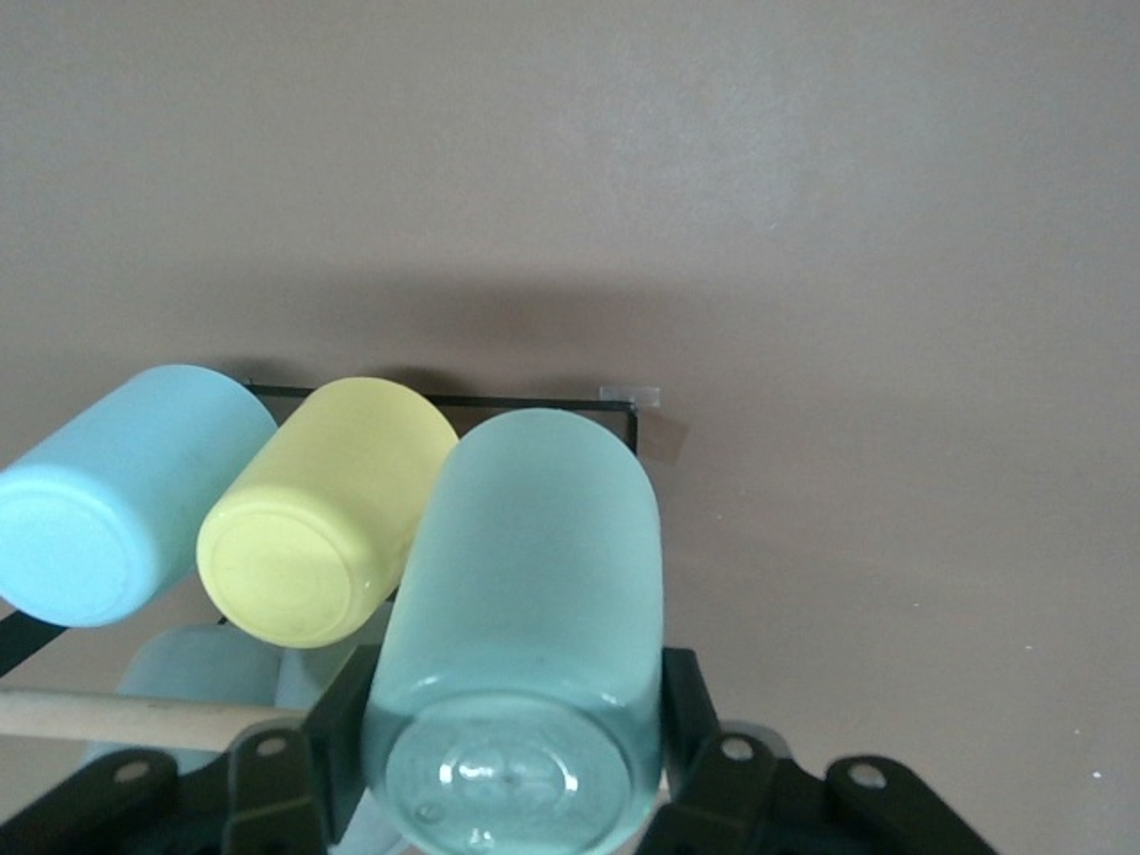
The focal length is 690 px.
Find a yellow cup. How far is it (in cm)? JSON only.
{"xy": [307, 542], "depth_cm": 20.1}
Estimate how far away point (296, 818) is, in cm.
9.2
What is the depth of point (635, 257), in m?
0.329
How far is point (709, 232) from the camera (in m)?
0.324
